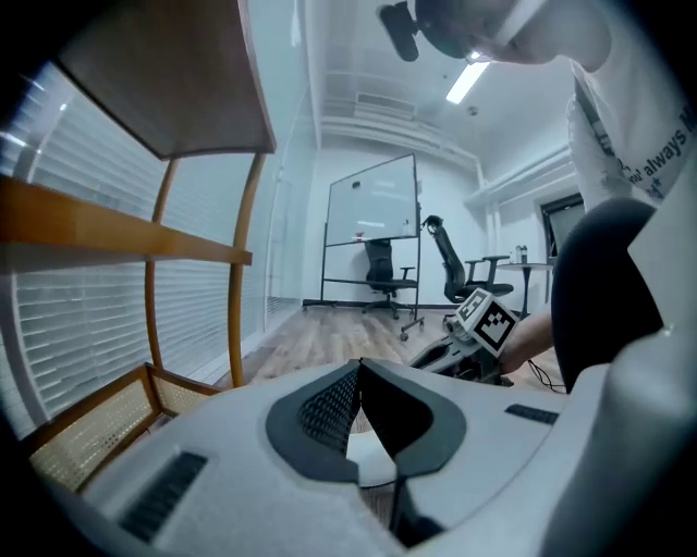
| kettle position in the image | no kettle visible |
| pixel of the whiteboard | x=371, y=211 |
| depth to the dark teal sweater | dark teal sweater not visible |
